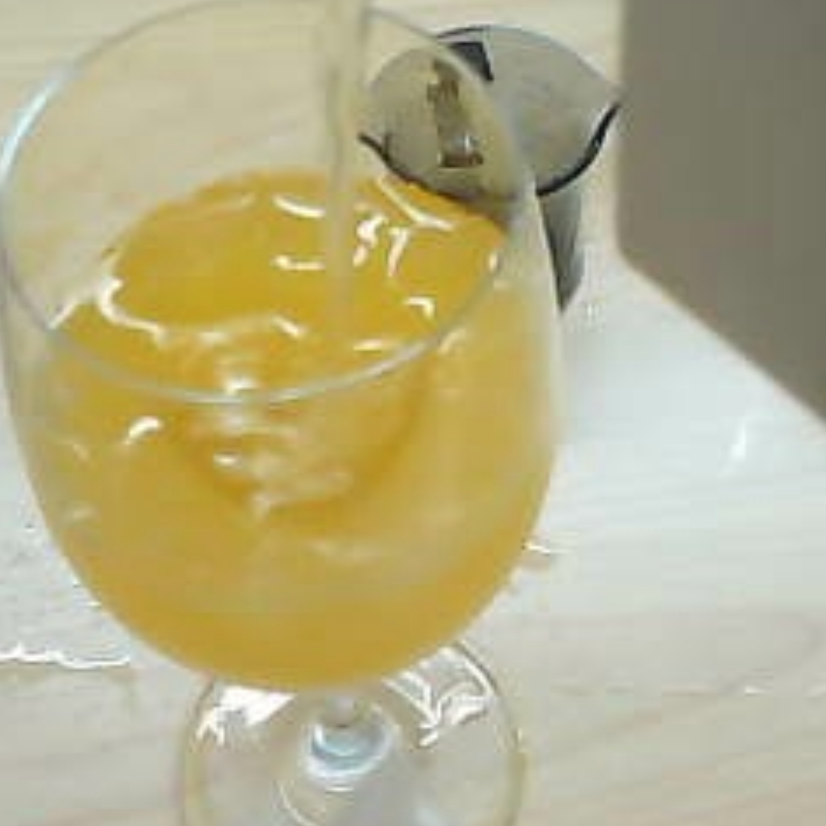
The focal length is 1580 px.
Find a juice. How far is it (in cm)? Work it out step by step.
Position in the image: (292, 463)
Edges: (22, 428), (551, 428)
Span in the image = 551 - 22 = 529 px
Real span ≈ 7.3 cm
Distance = focal length · real span / span in the image = 1580 · 7.3 / 529 = 21.8 cm
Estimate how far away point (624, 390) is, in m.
0.409
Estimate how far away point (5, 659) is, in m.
0.368
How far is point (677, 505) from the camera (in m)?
0.388
